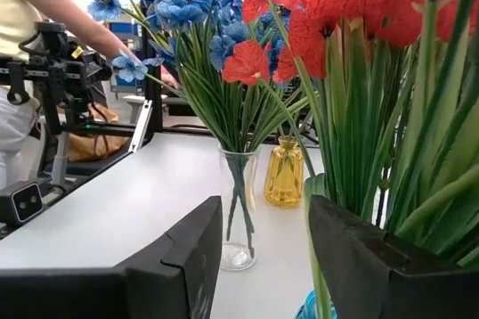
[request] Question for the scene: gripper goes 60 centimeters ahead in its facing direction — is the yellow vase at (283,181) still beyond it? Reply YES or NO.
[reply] NO
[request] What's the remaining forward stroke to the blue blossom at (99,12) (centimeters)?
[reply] 15.7 centimeters
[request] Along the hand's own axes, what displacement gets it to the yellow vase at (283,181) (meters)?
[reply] 0.062 meters to the right / 0.140 meters down / 0.331 meters forward
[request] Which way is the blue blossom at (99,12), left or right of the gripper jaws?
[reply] left
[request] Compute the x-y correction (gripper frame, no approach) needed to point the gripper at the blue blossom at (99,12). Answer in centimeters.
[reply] 12.1 centimeters to the left / 8.6 centimeters up
